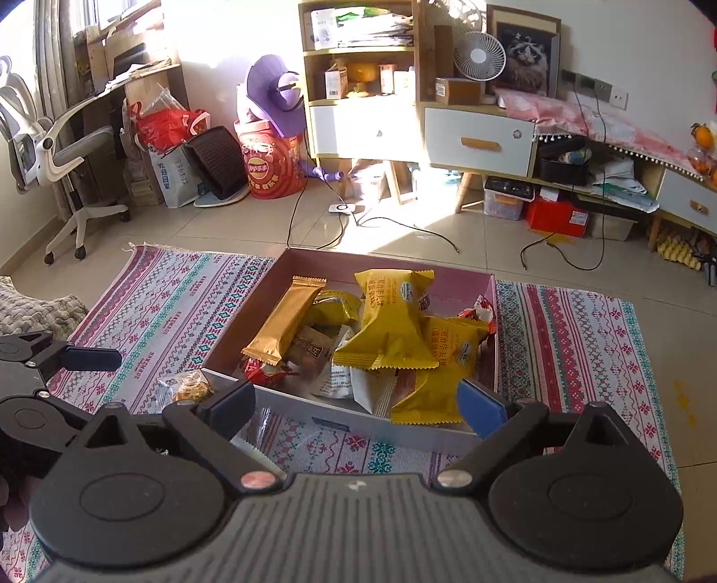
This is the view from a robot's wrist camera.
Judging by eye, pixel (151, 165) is 131.9 cm from the camera.
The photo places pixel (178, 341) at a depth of 36.5 cm.
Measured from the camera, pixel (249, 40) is 106.6 cm away.
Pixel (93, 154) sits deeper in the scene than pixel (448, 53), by 41.3 cm.
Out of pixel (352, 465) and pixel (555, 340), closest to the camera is pixel (352, 465).
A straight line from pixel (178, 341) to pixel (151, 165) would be 144.2 cm long.
